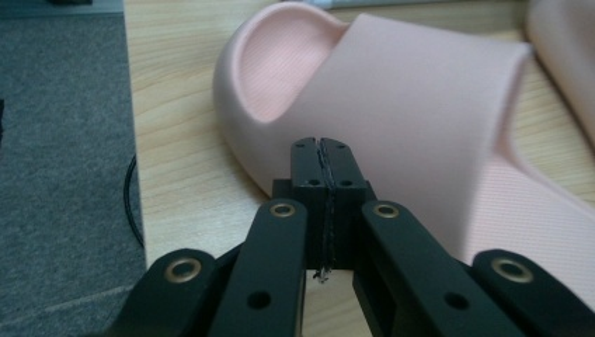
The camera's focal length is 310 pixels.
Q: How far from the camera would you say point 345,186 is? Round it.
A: Roughly 8 cm
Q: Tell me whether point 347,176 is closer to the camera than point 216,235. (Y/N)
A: Y
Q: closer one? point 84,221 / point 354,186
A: Point 354,186
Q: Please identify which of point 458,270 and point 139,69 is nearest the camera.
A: Point 458,270
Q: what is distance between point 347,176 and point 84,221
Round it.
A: Roughly 92 cm
